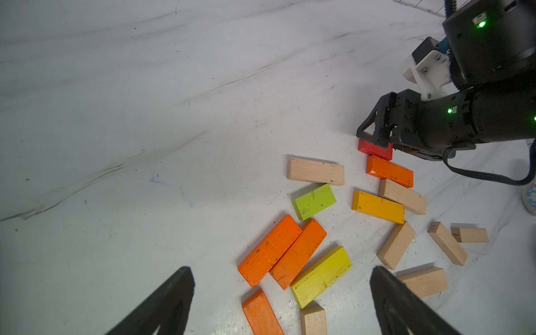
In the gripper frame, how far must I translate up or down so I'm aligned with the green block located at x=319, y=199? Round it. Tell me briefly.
You'd move 0.07 m down.
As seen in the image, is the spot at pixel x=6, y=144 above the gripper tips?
Yes.
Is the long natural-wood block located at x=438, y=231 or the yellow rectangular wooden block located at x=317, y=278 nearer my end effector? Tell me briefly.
Nearer: the yellow rectangular wooden block
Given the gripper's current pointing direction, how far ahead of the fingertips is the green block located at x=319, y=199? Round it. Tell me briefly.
0.16 m ahead.
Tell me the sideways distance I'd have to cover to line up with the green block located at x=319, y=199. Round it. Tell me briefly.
About 0.06 m right.
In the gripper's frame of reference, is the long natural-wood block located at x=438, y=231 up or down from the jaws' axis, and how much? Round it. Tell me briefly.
The gripper should go 0.15 m down.
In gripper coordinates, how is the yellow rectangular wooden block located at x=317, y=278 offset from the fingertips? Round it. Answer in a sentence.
It's 0.05 m right, 0.14 m down and 0.10 m forward in the gripper's frame.
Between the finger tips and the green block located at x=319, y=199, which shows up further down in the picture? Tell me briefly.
The finger tips are further down in the picture.
